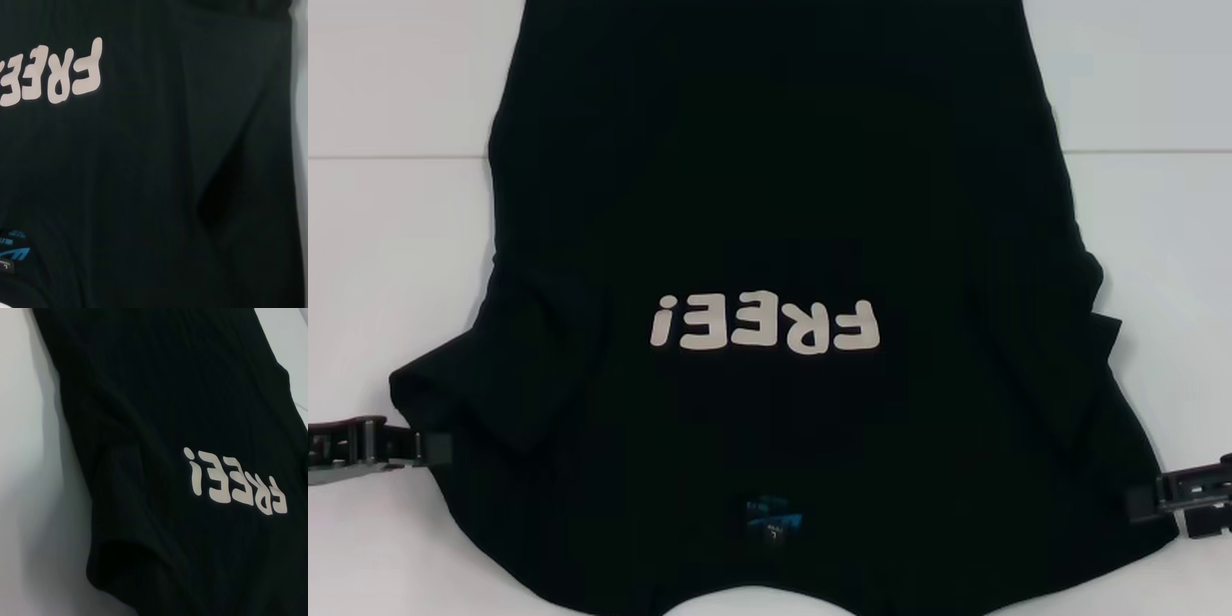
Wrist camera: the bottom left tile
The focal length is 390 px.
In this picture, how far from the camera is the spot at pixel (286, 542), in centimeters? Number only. 41.9
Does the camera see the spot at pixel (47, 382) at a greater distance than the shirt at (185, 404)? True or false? False.
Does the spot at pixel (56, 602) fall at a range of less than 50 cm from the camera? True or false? True.
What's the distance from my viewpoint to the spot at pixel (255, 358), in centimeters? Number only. 61.7
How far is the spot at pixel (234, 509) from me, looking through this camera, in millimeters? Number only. 375
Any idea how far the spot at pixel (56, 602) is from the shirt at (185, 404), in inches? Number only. 10.0
